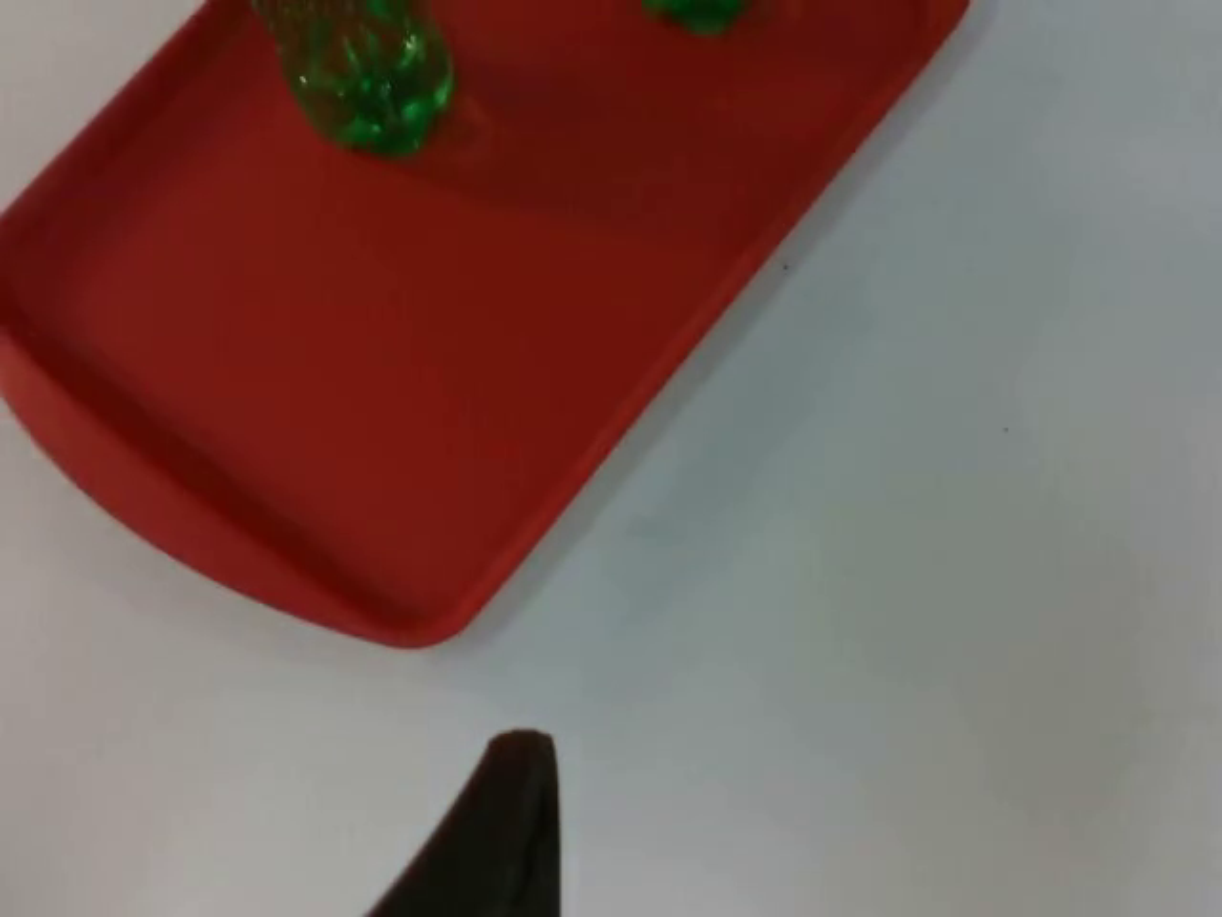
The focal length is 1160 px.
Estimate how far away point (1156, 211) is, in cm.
43.2
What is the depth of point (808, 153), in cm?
44.9
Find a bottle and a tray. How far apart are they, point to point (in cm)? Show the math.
Bottle: pixel (367, 65), depth ≈ 42.2 cm
Tray: pixel (333, 371), depth ≈ 44.2 cm
Difference in the image plane ≈ 10.9 cm
Depth difference = 44.2 - 42.2 = 2.0 cm
Distance = sqrt(difference in the image plane^2 + depth difference^2) = sqrt(10.9^2 + 2.0^2) = 11.1 cm
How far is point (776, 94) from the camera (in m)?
0.459
